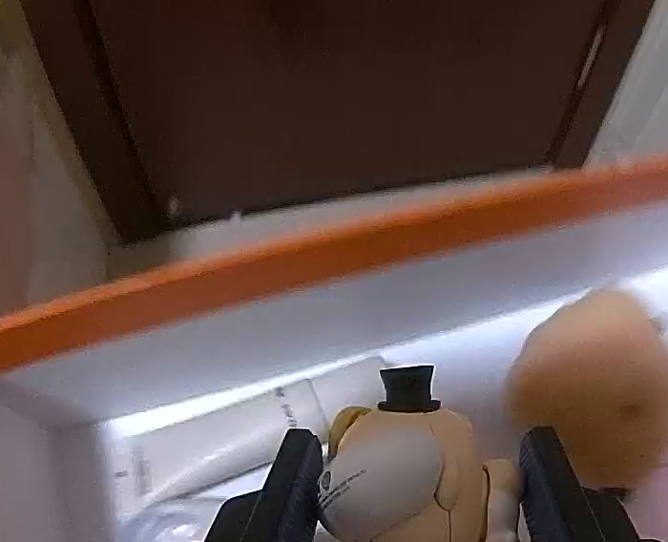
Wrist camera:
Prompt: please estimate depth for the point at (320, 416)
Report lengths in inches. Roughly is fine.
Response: 6

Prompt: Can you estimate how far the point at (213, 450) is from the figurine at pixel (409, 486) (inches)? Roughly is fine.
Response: 3

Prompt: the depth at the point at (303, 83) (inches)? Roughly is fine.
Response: 29

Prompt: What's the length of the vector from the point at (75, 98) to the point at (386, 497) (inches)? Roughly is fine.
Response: 28

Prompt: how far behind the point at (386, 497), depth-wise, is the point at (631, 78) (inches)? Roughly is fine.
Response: 26

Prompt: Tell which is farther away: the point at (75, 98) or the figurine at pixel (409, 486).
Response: point at (75, 98)

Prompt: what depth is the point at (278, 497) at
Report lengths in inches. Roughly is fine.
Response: 4

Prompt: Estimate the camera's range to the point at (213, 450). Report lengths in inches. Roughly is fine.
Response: 6

